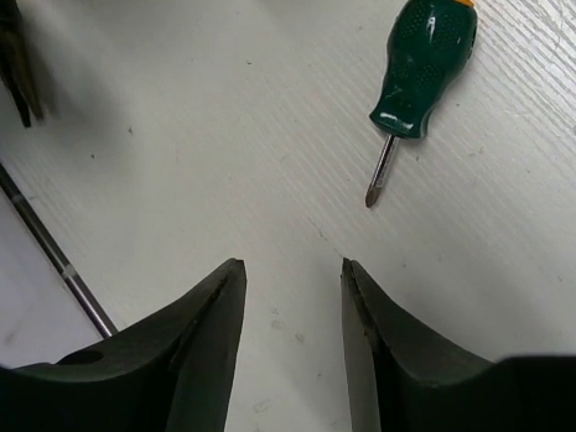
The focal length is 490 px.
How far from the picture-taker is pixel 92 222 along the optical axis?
0.32 metres

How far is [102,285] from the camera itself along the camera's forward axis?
32.2 cm

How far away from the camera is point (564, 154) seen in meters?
0.20

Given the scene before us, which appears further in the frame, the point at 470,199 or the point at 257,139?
the point at 257,139

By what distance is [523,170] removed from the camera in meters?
0.21

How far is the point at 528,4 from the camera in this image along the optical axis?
0.649ft

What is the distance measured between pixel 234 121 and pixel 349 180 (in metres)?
0.07

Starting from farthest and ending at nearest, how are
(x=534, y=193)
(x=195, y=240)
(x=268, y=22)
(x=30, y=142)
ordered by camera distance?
(x=30, y=142) → (x=195, y=240) → (x=268, y=22) → (x=534, y=193)

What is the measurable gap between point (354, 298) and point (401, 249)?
0.429 ft

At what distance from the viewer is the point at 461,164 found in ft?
0.72

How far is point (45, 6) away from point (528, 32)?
28.1cm

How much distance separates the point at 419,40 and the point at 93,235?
234mm

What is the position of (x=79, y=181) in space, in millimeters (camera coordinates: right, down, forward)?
(-133, -22, 317)

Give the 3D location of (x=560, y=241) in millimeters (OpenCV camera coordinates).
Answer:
(119, 11, 205)

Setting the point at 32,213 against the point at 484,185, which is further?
the point at 32,213

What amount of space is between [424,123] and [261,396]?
0.18 m

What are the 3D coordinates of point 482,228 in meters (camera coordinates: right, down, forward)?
(0.089, 0.006, 0.218)

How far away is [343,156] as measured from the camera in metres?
0.24

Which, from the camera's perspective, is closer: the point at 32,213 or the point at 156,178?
the point at 156,178

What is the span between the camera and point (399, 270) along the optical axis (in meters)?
0.24

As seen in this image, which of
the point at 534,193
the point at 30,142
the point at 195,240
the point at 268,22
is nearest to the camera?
the point at 534,193

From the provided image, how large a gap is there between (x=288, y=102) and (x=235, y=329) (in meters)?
0.15

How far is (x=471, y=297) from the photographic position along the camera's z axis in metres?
0.22
